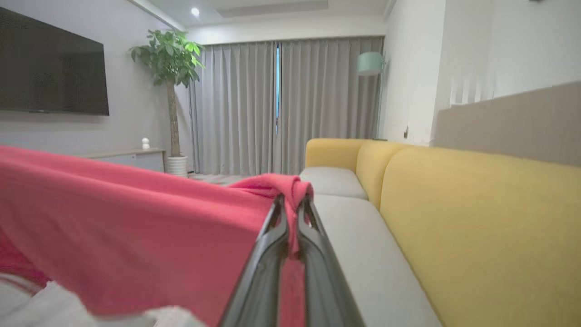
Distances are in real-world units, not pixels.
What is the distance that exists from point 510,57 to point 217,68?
3.46m

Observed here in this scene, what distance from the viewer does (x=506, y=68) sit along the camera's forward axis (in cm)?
109.6

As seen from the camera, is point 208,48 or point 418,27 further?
point 208,48

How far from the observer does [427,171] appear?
74.2cm

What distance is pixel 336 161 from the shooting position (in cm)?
252.4

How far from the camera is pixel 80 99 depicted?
6.372ft

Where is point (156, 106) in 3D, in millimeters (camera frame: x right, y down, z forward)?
(-1781, -990, 2922)

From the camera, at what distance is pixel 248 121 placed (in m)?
3.52

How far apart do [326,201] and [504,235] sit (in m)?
0.83

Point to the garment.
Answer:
[136,227]

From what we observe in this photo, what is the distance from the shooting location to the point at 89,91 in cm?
201.3

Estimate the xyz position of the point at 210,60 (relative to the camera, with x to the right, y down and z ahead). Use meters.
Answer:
(-1.241, -1.876, 3.428)

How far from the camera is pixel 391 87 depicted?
2475 mm

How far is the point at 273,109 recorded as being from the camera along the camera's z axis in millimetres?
3416

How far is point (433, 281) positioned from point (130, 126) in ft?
10.30

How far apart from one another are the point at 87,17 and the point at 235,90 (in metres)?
1.81

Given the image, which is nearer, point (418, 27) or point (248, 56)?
point (418, 27)

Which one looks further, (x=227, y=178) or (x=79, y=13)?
(x=227, y=178)
